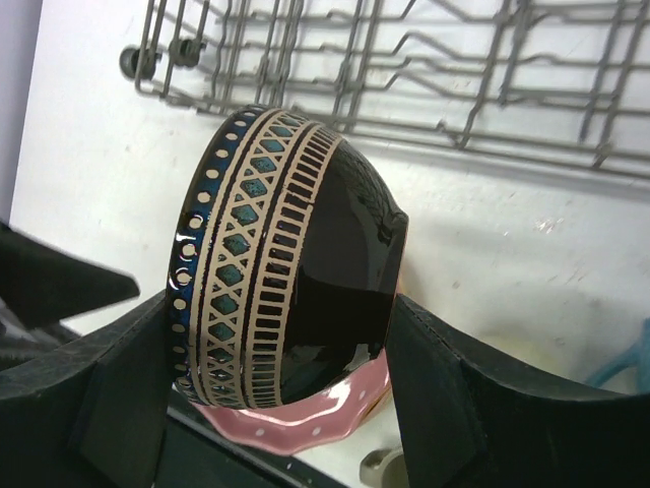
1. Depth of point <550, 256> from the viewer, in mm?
321
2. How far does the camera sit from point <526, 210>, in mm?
328
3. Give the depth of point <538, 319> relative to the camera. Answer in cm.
32.4
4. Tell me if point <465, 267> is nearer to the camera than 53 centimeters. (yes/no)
yes
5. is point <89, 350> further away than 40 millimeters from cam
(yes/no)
yes
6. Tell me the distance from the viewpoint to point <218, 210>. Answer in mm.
113
